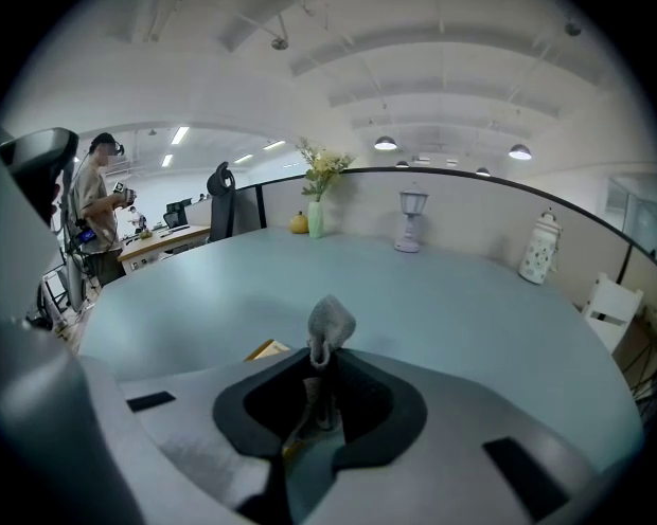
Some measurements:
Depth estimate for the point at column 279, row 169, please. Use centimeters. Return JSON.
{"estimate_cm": 447.2}
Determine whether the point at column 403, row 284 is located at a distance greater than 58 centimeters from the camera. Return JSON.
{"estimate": false}
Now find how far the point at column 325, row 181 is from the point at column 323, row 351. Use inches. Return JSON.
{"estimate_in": 20.0}
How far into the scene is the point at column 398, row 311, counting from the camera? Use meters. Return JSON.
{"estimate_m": 0.194}
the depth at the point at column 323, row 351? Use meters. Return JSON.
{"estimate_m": 0.094}
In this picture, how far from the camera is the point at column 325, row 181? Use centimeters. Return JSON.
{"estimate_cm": 48.9}
